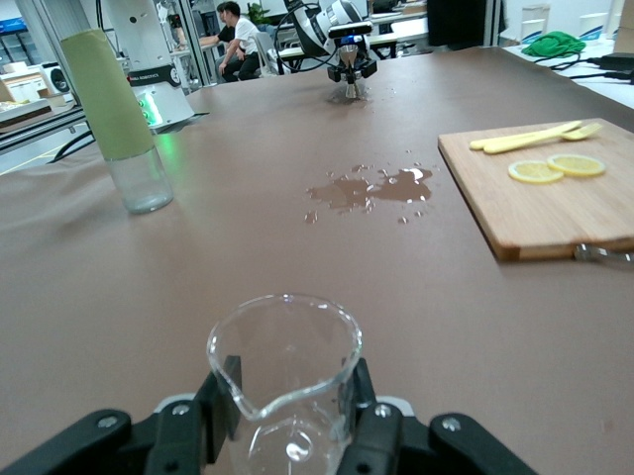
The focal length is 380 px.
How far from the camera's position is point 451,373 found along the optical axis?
25.0 centimetres

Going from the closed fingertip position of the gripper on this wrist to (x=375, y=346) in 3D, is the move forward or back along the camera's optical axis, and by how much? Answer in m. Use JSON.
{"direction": "forward", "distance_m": 0.115}

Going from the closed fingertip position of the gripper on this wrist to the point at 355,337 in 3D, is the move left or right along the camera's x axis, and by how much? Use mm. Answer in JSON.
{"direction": "right", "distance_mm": 29}

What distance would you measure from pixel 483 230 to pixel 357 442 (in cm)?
32.8

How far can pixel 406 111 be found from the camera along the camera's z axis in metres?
0.83

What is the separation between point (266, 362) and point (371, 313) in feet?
0.47

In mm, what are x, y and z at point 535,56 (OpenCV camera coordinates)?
(678, -573, 1192)

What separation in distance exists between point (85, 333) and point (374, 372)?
25.9cm

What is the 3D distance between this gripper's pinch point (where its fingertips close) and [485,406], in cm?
13.3

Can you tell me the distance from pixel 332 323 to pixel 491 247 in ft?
0.73

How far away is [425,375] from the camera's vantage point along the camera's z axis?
25.1cm

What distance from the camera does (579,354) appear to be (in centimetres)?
24.7

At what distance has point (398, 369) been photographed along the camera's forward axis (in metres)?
0.26

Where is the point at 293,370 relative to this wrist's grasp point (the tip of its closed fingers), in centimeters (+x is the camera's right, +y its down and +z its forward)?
(-0.1, 0.3, 1.7)

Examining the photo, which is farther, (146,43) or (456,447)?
(146,43)

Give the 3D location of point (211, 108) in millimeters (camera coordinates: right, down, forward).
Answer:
(-341, -413, 1206)

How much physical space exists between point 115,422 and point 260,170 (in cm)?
55.8

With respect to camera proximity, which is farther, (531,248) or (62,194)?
(62,194)

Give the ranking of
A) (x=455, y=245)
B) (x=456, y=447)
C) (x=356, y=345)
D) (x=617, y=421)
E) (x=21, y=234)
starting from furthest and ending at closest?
(x=21, y=234) → (x=455, y=245) → (x=617, y=421) → (x=356, y=345) → (x=456, y=447)

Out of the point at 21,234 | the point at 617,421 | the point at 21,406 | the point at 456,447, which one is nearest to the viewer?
the point at 456,447

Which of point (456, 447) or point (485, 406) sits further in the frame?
point (485, 406)

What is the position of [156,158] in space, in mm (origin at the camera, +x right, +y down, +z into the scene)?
(-237, -117, 554)

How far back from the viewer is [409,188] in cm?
49.8

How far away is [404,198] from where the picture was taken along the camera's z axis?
475 mm

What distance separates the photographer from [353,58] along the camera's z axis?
960 mm

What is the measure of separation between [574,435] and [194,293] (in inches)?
12.18

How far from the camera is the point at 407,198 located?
1.555 ft
